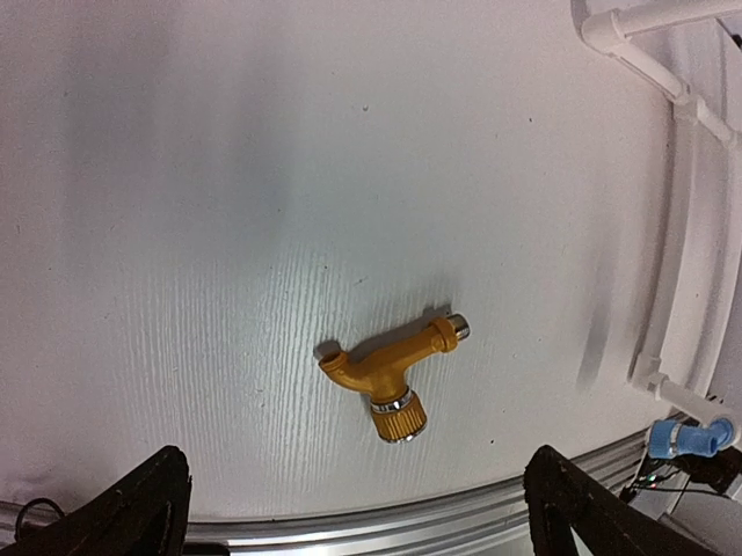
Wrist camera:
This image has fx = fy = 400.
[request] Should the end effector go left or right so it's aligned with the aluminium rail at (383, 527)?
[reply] Right.
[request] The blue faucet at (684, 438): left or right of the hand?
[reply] Right.
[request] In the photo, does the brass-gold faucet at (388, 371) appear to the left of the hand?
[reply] No.
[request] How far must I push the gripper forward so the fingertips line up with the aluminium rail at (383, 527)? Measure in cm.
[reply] About 12 cm.
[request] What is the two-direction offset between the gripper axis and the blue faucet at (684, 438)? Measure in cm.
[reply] Right 29 cm; down 16 cm.
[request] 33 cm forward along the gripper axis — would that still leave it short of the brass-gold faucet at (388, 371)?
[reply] No.
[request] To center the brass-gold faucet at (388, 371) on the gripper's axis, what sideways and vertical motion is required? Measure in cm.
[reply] Right 2 cm; down 9 cm.
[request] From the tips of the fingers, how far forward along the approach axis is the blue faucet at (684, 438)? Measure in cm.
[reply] About 10 cm.
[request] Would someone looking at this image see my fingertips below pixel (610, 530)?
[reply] No.
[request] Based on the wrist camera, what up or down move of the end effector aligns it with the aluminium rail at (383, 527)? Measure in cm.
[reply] Down 27 cm.
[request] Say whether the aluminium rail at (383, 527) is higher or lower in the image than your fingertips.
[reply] Lower.
